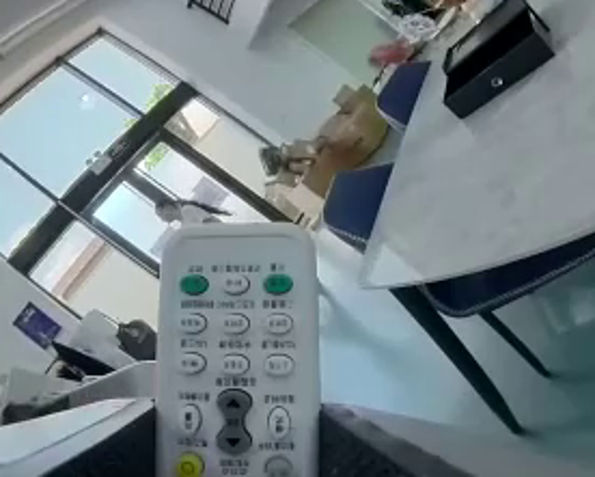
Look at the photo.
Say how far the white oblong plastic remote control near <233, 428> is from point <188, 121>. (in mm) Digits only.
4711
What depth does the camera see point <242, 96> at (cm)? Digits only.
441.3
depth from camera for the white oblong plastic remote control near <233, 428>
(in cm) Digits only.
8.5
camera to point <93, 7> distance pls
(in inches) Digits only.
146.4
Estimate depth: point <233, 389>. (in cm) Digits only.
8.8
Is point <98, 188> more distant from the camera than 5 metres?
no
